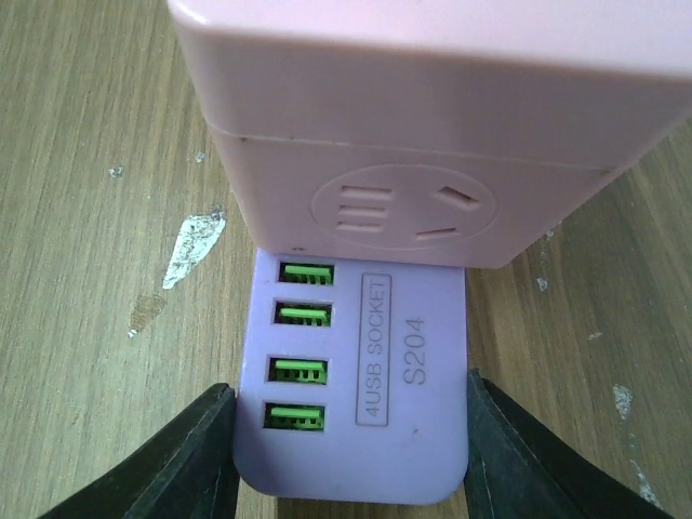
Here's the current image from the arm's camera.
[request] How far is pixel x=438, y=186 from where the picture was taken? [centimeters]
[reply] The camera is 6.3 centimeters from pixel x=438, y=186.
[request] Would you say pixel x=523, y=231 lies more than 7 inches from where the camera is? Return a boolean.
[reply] false
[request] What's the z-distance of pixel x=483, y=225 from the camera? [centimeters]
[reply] Maybe 7.4 centimeters.
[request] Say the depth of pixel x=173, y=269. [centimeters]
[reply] 13.1 centimeters.
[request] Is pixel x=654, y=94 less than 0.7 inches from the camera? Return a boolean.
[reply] false
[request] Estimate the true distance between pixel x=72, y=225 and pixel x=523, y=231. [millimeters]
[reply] Close to 134 millimeters.
